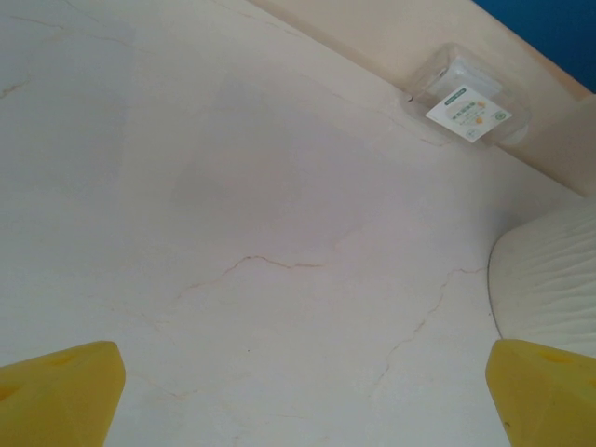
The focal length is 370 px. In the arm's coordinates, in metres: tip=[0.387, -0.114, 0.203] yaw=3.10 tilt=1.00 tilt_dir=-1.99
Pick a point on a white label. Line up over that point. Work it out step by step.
White label: at (468, 104)
Where the gripper would land: (168, 383)
Gap right in the image ≈ 0.296 m
Gap up in the image ≈ 0.310 m
Image right, in the arm's axes = (cos(yaw), sin(yaw)) = (cos(3.10), sin(3.10)) = (-0.999, 0.042)
Image up, in the arm's axes = (-sin(yaw), cos(yaw)) = (-0.042, -0.999)
Move = gap right × image right + gap up × image up = 0.296 × (-0.999, 0.042) + 0.310 × (-0.042, -0.999) = (-0.309, -0.297) m
Target = tip + move = (0.387, -0.114) + (-0.309, -0.297) = (0.078, -0.411) m
Distance to move = √((-0.309)² + (-0.297)²) = 0.429 m
Lined up already (within 0.02 m)? 0.429 ≥ 0.02, so no
